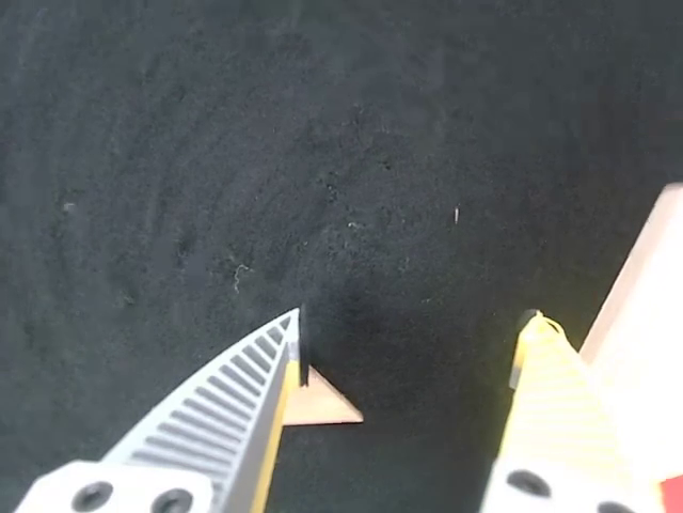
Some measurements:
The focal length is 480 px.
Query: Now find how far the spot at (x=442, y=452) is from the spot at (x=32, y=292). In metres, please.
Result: They're about 0.130 m apart.
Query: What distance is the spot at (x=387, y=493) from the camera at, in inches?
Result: 5.9 in, roughly.
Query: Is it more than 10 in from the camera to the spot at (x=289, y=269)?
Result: no
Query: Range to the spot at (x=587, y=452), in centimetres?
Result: About 8.2 cm from the camera.
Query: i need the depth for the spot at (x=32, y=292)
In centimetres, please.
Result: Depth: 13.8 cm.
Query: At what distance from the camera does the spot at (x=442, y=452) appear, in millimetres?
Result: 151 mm from the camera.
